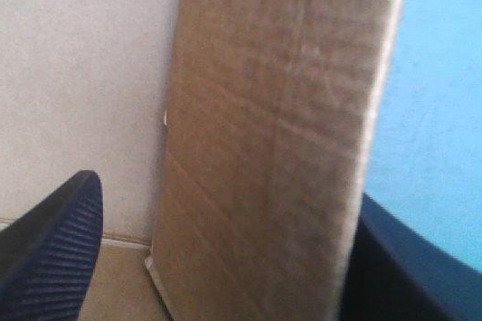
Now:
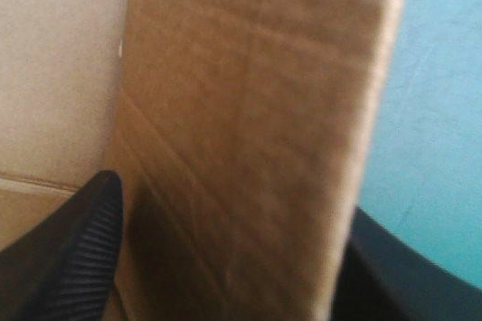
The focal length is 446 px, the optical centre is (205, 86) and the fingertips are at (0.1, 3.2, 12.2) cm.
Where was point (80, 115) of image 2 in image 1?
[128, 174]
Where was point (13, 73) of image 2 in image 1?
[71, 142]
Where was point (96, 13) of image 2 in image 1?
[139, 87]
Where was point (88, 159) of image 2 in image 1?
[137, 212]
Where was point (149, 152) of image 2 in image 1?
[197, 208]
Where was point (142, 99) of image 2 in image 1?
[188, 163]
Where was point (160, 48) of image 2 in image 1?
[202, 123]
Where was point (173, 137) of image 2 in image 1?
[217, 197]
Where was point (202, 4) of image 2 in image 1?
[235, 95]
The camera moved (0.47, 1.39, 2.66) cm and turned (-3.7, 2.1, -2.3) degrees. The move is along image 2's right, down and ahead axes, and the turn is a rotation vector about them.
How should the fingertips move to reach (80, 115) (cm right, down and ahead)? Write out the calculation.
Same point in image 1: (128, 174)
Lens distortion: small
Without the rotation = (128, 174) rotated by (3.7, -2.1, 2.3) degrees = (109, 141)
Disparity in x = 109 − 80 = 29 px
Pixels from centre = 109 − 205 = -96 px
Depth = (focal length × move right − pixels from centre × move ahead) / disparity = (446 × 0.47 − (-96) × 2.66) / 29 = (209.62 − (-255.36)) / 29 = 464.98 / 29 = 16.0 cm
Right of the camera = (x − centre x) × depth / focal length = (80 − 205) × 16.0 / 446 = -4.5 cm
Down from the camera = (y − centre y) × depth / focal length = (115 − 86) × 16.0 / 446 = 1.0 cm
Offset = (right, down, depth) − fingertips = (-4.5, 1.0, 16.0) − (0.1, 3.2, 12.2) = (-4.6, -2.2, 3.8) cm
Between the fingers? no
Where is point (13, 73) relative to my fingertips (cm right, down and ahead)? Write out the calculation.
Same point in image 1: (71, 142)
Lens distortion: small
Without the rotation = (71, 142) rotated by (3.7, -2.1, 2.3) degrees = (52, 108)
Disparity in x = 52 − 13 = 39 px
Pixels from centre = 52 − 205 = -153 px
Depth = (focal length × move right − pixels from centre × move ahead) / disparity = (446 × 0.47 − (-153) × 2.66) / 39 = (209.62 − (-406.98)) / 39 = 616.6 / 39 = 15.8 cm
Right of the camera = (x − centre x) × depth / focal length = (13 − 205) × 15.8 / 446 = -6.8 cm
Down from the camera = (y − centre y) × depth / focal length = (73 − 86) × 15.8 / 446 = -0.5 cm
Offset = (right, down, depth) − fingertips = (-6.8, -0.5, 15.8) − (0.1, 3.2, 12.2) = (-6.9, -3.7, 3.6) cm
Between the fingers? no
